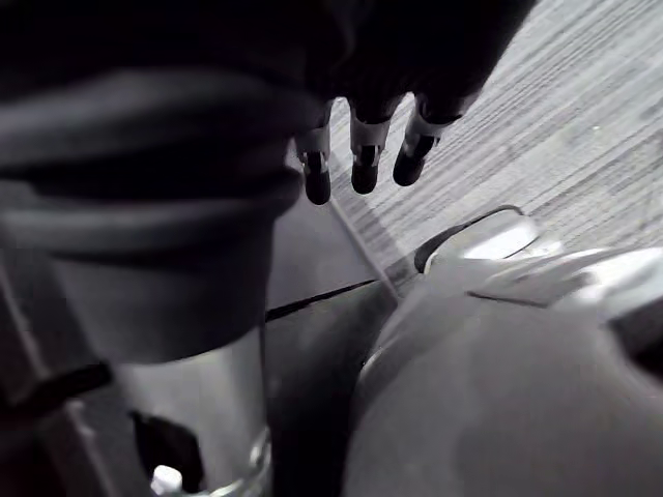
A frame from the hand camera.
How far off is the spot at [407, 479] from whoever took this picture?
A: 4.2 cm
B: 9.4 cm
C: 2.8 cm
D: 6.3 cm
B
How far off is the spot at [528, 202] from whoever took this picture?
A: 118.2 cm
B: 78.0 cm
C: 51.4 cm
C
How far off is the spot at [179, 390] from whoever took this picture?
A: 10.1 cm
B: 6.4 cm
B
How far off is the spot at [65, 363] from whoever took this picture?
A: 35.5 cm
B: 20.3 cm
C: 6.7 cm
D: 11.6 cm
C
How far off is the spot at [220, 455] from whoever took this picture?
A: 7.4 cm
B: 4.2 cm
A
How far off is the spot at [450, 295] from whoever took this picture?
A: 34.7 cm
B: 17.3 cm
B
